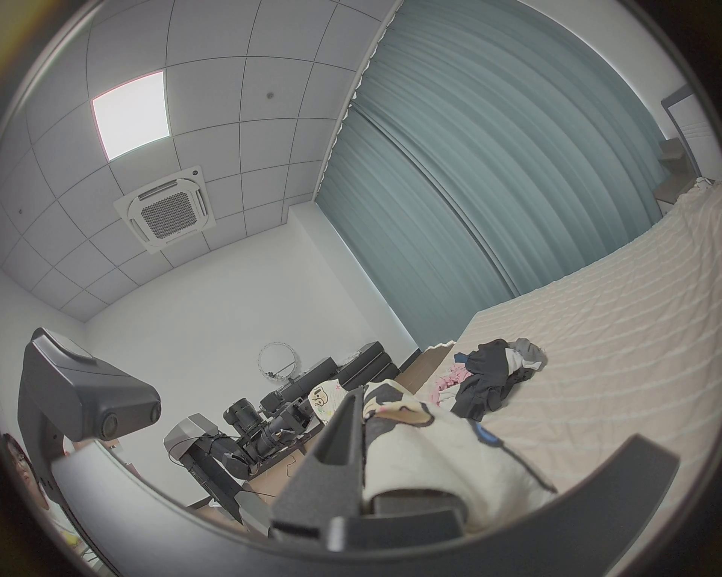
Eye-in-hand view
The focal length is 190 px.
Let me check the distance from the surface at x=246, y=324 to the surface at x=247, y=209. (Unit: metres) approximately 1.5 metres
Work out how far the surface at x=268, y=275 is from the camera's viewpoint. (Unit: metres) approximately 2.6 metres
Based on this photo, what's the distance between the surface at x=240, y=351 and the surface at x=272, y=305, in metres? approximately 0.7 metres
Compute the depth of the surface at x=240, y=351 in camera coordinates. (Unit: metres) approximately 2.1 metres
